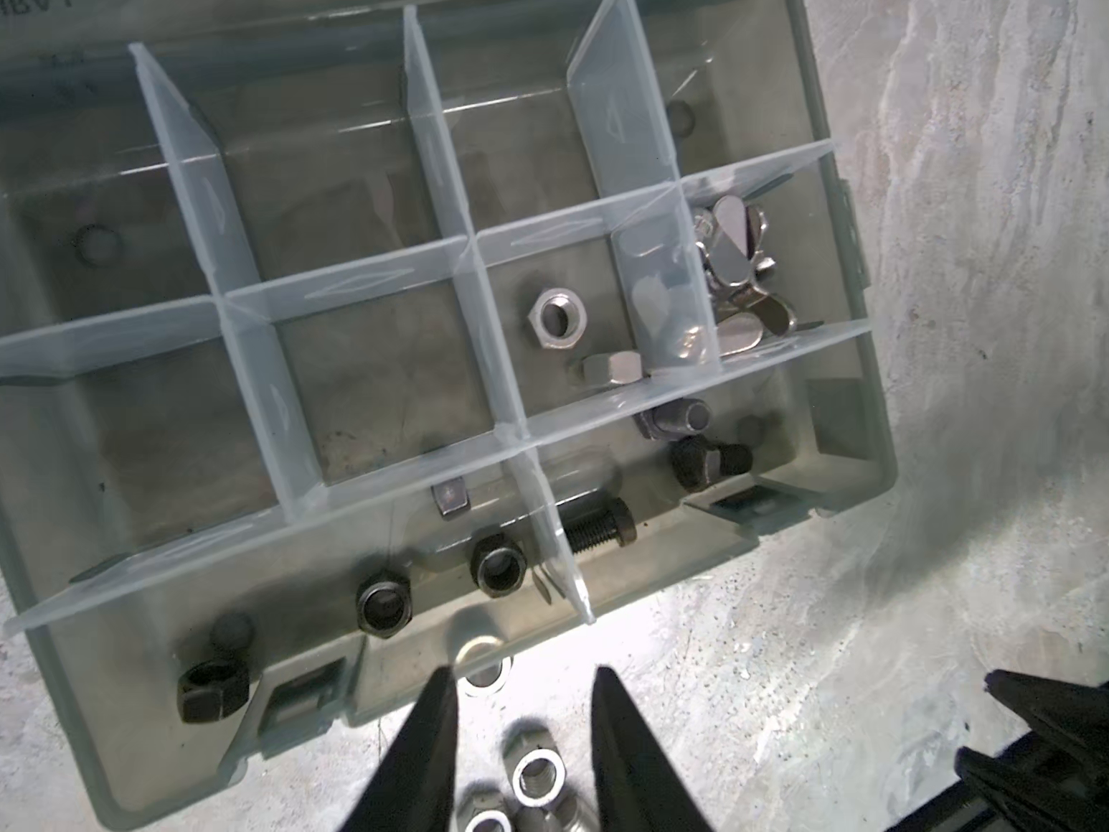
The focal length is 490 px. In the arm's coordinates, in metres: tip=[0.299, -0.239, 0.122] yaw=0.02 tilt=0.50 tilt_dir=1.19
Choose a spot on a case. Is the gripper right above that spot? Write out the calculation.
Case: at (90, 715)
Going straight down, the gripper lands at: (462, 539)
Gap right in the image ~ -0.113 m
Gap up in the image ~ -0.031 m
Image right, in the arm's axes = (cos(yaw), sin(yaw)) = (cos(0.02), sin(0.02)) = (1.000, 0.020)
Image up, in the arm's axes = (-sin(yaw), cos(yaw)) = (-0.020, 1.000)
Move = gap right * image right + gap up * image up = -0.113 * (1.000, 0.020) + (-0.031) * (-0.020, 1.000) = (-0.112, -0.033) m
New position = tip + move = (0.299, -0.239) + (-0.112, -0.033) = (0.187, -0.272) m
Distance to move = sqrt((-0.112)**2 + (-0.033)**2) = 0.117 m
Lined up (within 0.02 m)? 0.117 >= 0.02, so no
